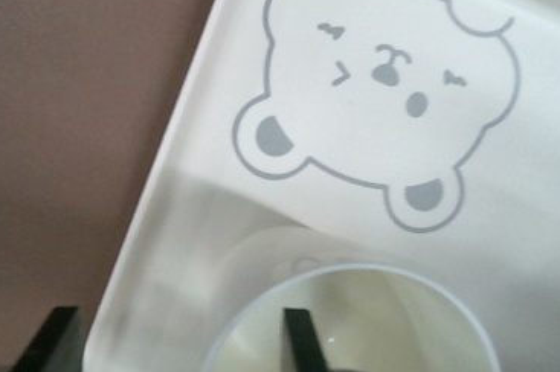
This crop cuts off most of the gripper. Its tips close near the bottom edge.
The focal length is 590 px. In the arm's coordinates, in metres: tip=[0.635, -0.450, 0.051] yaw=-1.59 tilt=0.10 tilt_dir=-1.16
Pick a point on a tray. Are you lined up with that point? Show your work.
Tray: at (489, 127)
Where the gripper would land: (176, 295)
Offset right in the picture: about 0.121 m
Offset up in the picture: about 0.060 m
Picture right, in the arm's axes = (cos(yaw), sin(yaw)) = (cos(-1.59), sin(-1.59)) = (-0.019, -1.000)
Picture up, in the arm's axes = (-sin(yaw), cos(yaw)) = (1.000, -0.019)
Move = offset right * picture right + offset up * picture up = 0.121 * (-0.019, -1.000) + 0.060 * (1.000, -0.019) = (0.058, -0.122) m
Target = tip + move = (0.635, -0.450) + (0.058, -0.122) = (0.693, -0.572) m
Distance to move = sqrt(0.058^2 + (-0.122)^2) = 0.135 m
Lined up (within 0.02 m)? 0.135 >= 0.02, so no
